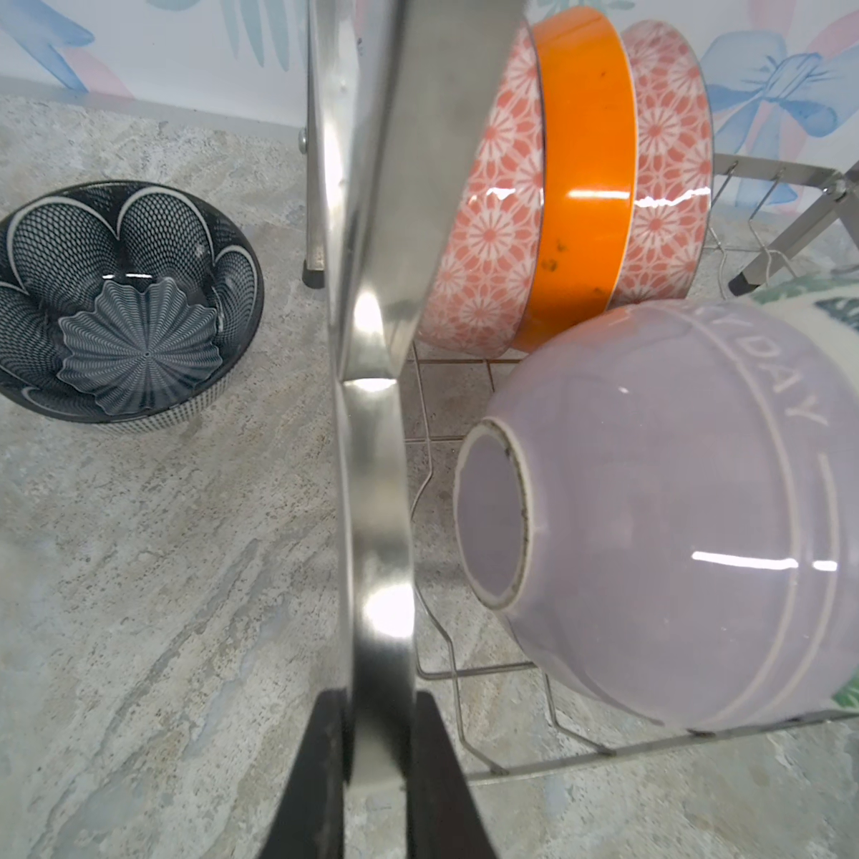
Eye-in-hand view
Which side of centre would the lavender bowl @ (675, 521) appear on in a copy of this photo wrongly mirrored left-to-right once, right or left?
A. right B. left

B.

Of the right or left border of the picture, which does the dark blue bowl @ (109, 305) sit away from?
A. left B. right

B.

